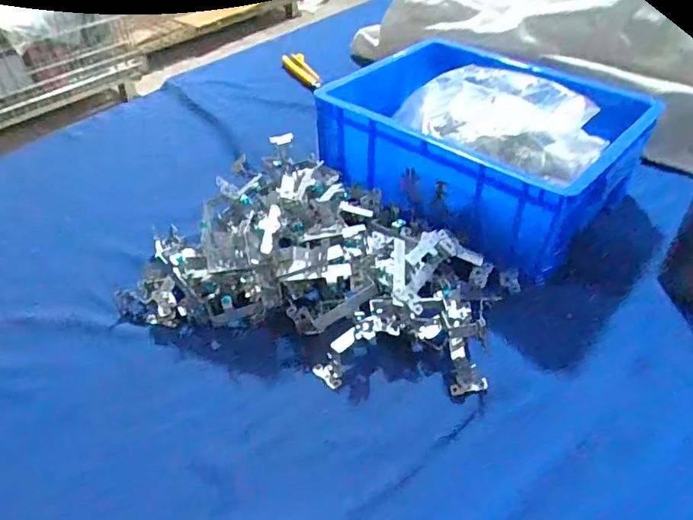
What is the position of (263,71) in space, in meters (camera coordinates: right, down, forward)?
(-0.159, -0.361, 1.049)

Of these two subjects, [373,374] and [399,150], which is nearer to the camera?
[373,374]

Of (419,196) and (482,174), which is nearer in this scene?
(482,174)

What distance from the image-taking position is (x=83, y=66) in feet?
7.86

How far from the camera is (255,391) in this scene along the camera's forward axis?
1.741ft

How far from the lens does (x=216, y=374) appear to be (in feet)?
1.76

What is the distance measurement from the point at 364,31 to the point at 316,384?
0.76 m

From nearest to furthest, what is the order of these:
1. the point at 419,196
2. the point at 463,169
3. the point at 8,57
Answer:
1. the point at 463,169
2. the point at 419,196
3. the point at 8,57

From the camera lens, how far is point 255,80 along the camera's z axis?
103.1 centimetres

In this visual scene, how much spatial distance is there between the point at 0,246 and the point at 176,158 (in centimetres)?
25.9

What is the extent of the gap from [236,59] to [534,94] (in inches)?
25.05

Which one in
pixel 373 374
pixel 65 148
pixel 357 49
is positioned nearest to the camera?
pixel 373 374

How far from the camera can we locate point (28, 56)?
219.4 centimetres

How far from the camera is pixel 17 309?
60.0 cm

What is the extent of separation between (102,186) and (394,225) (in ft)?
1.48

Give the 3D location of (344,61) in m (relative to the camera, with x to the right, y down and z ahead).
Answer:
(-0.005, -0.400, 1.105)

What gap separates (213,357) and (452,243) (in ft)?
0.89

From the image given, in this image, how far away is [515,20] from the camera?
871 millimetres

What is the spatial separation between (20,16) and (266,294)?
2185 mm

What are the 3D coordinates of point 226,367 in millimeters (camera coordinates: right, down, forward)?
(-119, 106, 542)

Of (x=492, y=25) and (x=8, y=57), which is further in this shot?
(x=8, y=57)

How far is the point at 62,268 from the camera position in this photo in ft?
2.15

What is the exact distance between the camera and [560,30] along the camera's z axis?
0.87 m
